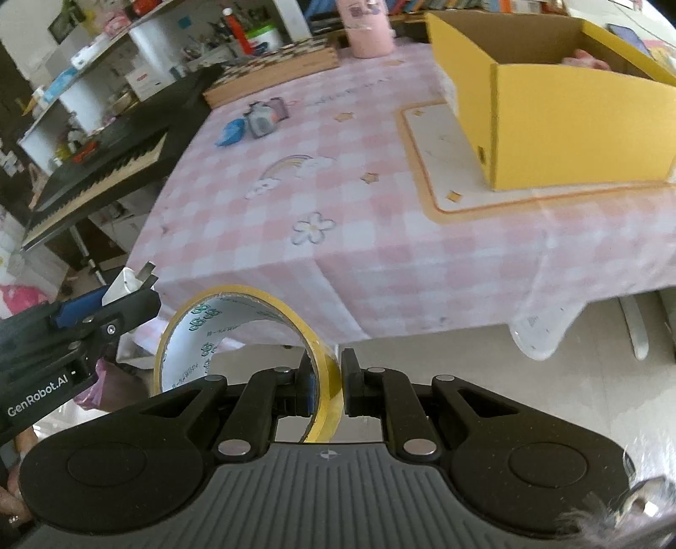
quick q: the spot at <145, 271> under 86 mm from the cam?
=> No.
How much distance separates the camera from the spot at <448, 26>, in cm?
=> 20.6 cm from the camera.
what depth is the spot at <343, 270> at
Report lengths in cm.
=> About 27.4 cm from the camera.
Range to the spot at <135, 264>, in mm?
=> Somewhere near 356 mm.
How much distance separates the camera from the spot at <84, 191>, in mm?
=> Somewhere near 632 mm.
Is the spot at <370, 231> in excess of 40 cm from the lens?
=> No.
